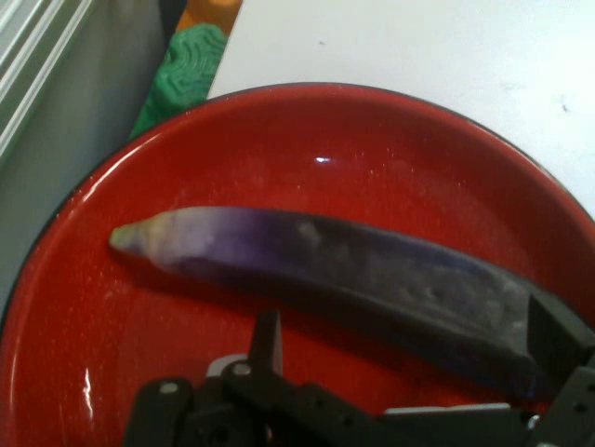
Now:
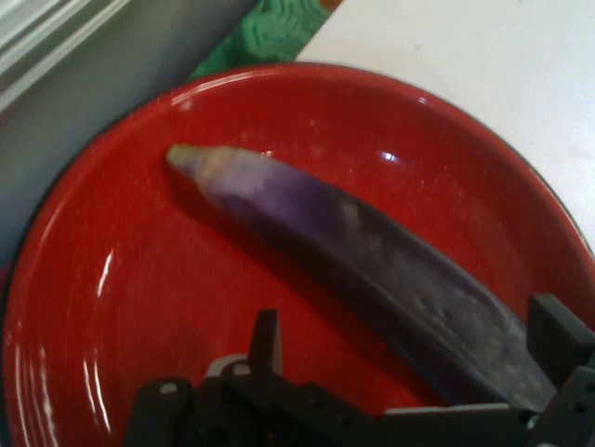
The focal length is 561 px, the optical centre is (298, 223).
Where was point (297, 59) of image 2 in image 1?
[209, 97]
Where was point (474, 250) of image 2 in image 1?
[445, 219]
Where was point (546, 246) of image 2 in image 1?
[510, 189]
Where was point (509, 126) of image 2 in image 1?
[434, 86]
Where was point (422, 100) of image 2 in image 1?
[340, 94]
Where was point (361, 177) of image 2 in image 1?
[310, 189]
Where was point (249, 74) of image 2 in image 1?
[162, 132]
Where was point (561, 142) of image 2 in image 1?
[489, 83]
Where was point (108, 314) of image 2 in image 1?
[106, 422]
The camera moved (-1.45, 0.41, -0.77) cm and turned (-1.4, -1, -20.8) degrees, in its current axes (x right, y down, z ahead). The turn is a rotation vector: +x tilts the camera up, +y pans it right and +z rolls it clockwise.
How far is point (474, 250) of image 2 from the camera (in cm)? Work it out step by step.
Same point in image 1: (445, 219)
Lens distortion: small
Without the rotation = (445, 219) rotated by (1.4, 1, 20.8) degrees = (449, 260)
Shift in x = 449 - 474 = -25 px
Pixels from centre = 449 - 298 = 151 px
Depth = (focal length × move right - pixels from centre × move ahead) / shift = (561 × (-1.45) - 151 × (-0.77)) / (-25) = (-813.45 - (-116.27)) / (-25) = -697.18 / (-25) = 27.9 cm
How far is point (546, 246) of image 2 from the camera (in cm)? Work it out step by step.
Same point in image 1: (510, 189)
Lens distortion: small
Without the rotation = (510, 189) rotated by (1.4, 1, 20.8) degrees = (522, 255)
Shift in x = 522 - 546 = -24 px
Pixels from centre = 522 - 298 = 224 px
Depth = (focal length × move right - pixels from centre × move ahead) / shift = (561 × (-1.45) - 224 × (-0.77)) / (-24) = (-813.45 - (-172.48)) / (-24) = -640.97 / (-24) = 26.7 cm
